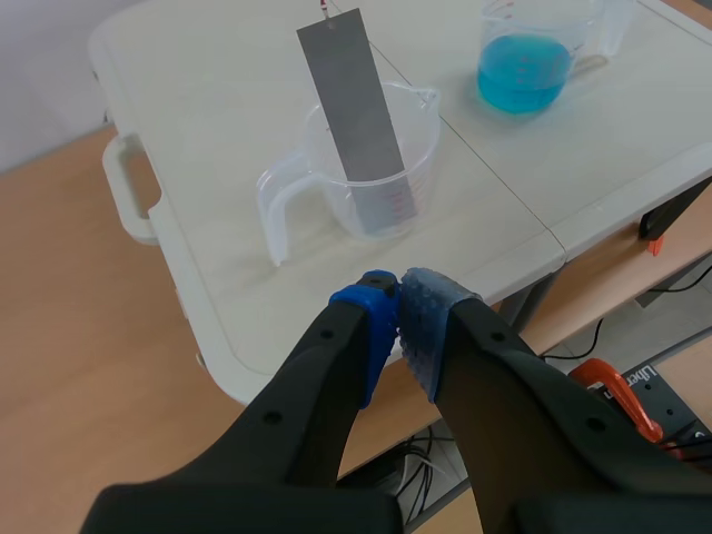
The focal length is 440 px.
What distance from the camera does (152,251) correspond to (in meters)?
0.618

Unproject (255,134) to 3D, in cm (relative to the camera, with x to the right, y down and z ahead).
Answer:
(-9.9, -13.4, 41.4)

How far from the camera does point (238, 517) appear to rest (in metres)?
0.043

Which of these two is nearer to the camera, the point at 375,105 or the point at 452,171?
the point at 375,105

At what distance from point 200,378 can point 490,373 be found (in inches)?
19.92

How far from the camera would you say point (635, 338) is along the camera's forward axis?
110.1 cm

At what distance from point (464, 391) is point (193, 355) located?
0.508m

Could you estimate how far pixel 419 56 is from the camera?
1.436 feet

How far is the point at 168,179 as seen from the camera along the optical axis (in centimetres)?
39.5

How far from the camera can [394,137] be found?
0.320m

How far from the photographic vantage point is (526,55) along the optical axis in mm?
336

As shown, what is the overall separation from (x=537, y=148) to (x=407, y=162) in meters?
0.122

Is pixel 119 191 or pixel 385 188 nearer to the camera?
pixel 385 188

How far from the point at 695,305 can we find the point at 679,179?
3.322 ft

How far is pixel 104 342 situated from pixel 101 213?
216 millimetres

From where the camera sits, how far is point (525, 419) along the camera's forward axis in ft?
0.239

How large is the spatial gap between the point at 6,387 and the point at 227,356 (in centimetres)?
43.3

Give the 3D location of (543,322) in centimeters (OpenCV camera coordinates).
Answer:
(21.8, 5.5, 51.7)

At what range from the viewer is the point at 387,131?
0.317 m

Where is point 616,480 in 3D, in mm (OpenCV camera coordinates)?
(32, 26, 55)

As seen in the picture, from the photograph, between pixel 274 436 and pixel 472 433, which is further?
pixel 472 433

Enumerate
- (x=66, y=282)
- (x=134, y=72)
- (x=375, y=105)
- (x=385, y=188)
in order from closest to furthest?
1. (x=385, y=188)
2. (x=375, y=105)
3. (x=134, y=72)
4. (x=66, y=282)

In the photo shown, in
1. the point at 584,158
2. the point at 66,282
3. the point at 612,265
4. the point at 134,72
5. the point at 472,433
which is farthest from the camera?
the point at 66,282
